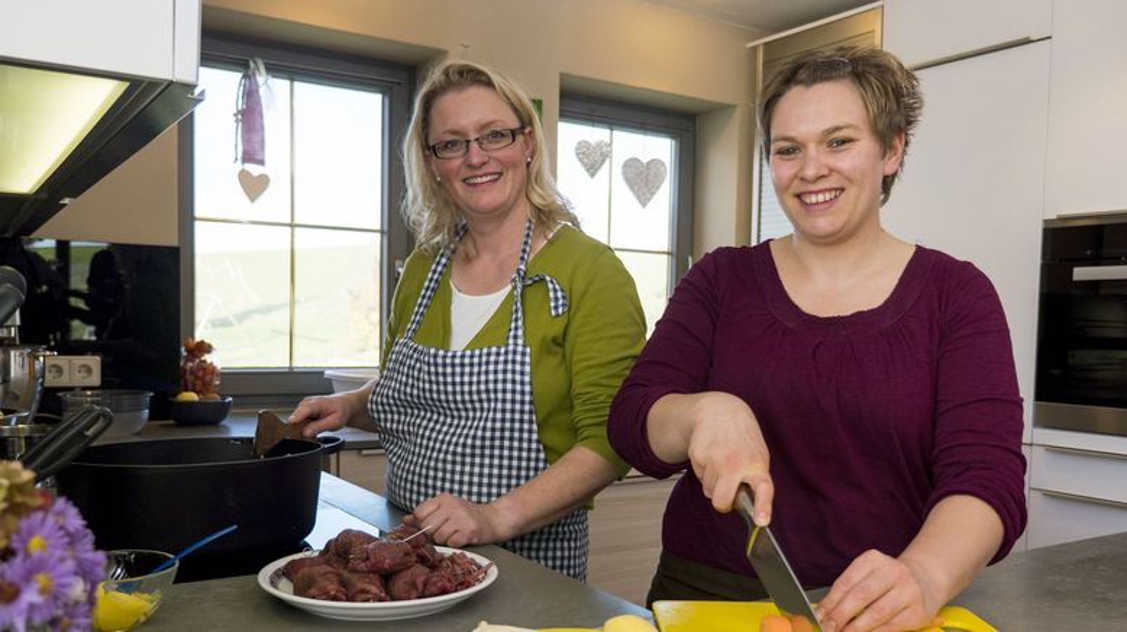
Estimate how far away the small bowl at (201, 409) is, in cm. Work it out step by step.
Opposite edges: (169, 414), (230, 410)
Real span ≈ 15.9 cm
Span in the image = √((230 − 169)² + (414 − 410)²) = 61 px
Focal length ≈ 930 px
Depth = focal length × real span / span in the image = 930 × 15.9 / 61 = 242.4 cm
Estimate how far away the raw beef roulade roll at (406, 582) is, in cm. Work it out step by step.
Opposite edges: (387, 582), (426, 582)
Real span ≈ 3.8 cm
Span in the image = 426 − 387 = 39 px
Depth = focal length × real span / span in the image = 930 × 3.8 / 39 = 90.6 cm
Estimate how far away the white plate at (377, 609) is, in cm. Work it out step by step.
Opposite edges: (257, 582), (499, 573)
Real span ≈ 22.3 cm
Span in the image = √((499 − 257)² + (582 − 573)²) = 242 px
Depth = focal length × real span / span in the image = 930 × 22.3 / 242 = 85.7 cm
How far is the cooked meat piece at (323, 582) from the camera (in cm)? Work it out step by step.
Opposite edges: (292, 582), (342, 582)
Real span ≈ 4.8 cm
Span in the image = 342 − 292 = 50 px
Depth = focal length × real span / span in the image = 930 × 4.8 / 50 = 89.3 cm
